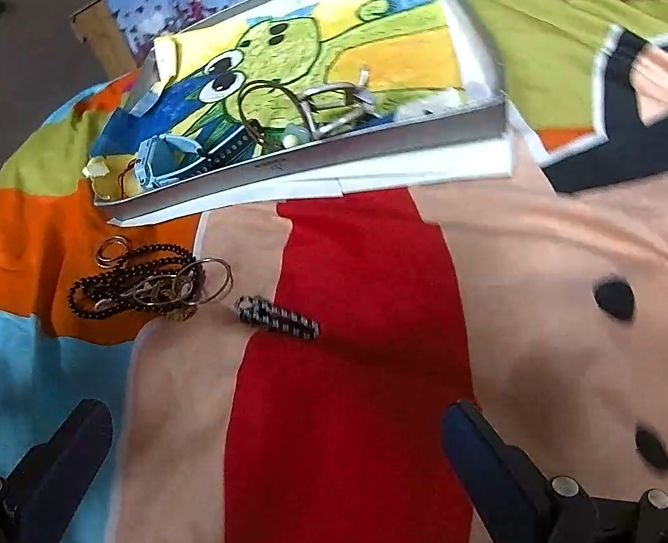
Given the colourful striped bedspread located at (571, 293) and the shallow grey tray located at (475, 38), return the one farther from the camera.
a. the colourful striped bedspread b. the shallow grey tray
b.

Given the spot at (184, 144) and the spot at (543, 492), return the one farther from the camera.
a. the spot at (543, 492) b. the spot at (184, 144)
b.

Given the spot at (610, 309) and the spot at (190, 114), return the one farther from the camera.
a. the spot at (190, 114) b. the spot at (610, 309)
a.

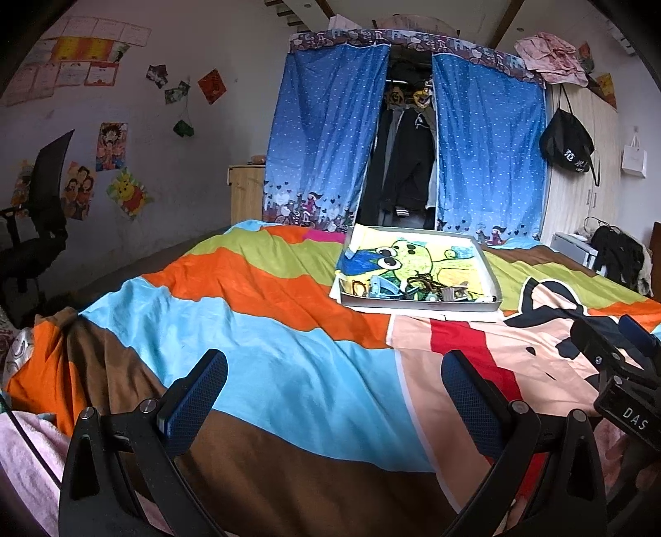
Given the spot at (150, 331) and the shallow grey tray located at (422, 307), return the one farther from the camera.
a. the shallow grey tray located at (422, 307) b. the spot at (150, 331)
a.

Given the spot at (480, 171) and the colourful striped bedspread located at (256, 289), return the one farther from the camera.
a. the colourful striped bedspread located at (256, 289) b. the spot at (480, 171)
b.

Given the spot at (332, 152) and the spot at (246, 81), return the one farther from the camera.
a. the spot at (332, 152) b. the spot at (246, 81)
b.

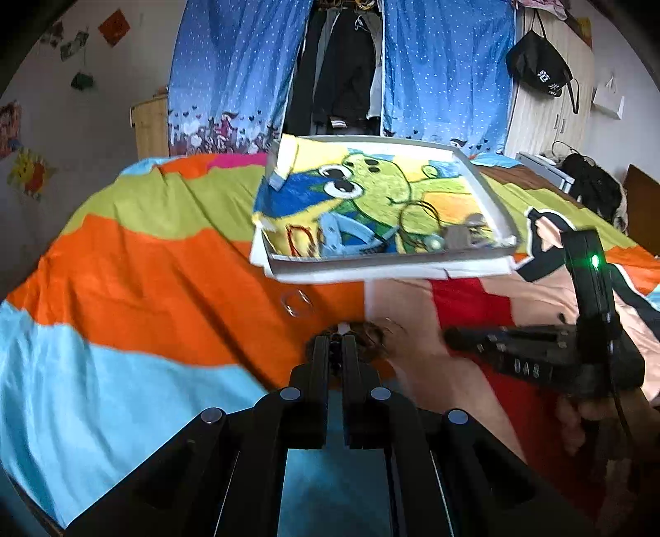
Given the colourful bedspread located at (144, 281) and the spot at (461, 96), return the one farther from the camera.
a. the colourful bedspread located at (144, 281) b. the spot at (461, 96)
b.

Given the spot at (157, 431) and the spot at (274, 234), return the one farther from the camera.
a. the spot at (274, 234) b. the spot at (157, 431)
a.

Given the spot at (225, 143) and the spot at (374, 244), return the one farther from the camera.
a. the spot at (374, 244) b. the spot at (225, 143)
b.

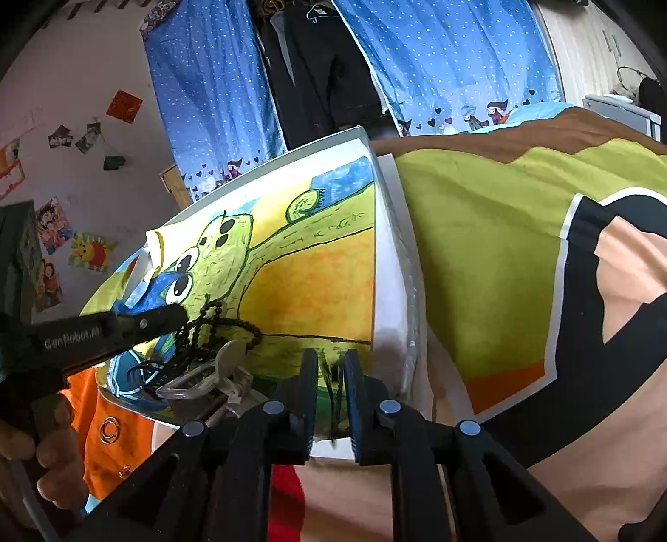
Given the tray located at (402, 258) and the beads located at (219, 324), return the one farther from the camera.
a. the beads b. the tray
a.

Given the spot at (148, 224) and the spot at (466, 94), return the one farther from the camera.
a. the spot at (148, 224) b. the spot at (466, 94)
a.

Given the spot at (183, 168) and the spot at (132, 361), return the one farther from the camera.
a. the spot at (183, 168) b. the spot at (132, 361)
a.

